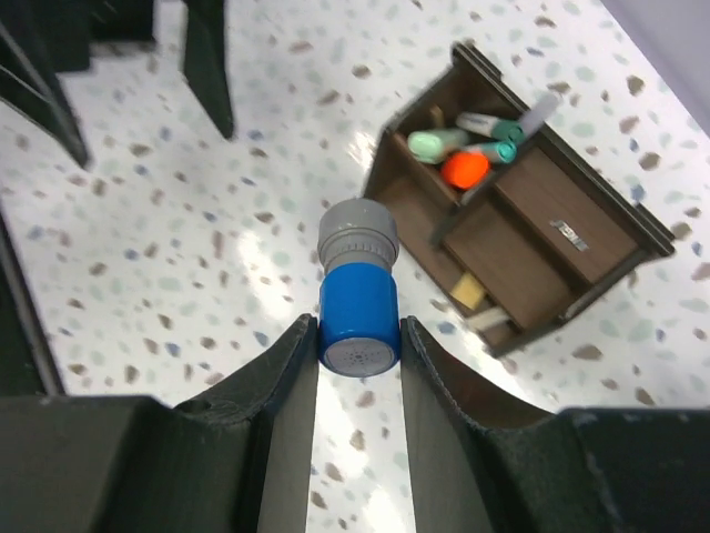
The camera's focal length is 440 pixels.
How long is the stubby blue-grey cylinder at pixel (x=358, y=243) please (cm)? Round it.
Approximately 7 cm

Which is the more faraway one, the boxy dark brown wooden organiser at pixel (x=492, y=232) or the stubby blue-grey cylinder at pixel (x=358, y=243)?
The boxy dark brown wooden organiser

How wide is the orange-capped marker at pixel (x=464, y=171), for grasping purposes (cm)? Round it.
Approximately 3 cm

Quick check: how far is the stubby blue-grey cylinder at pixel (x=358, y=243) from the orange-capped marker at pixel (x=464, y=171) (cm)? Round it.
Approximately 17 cm

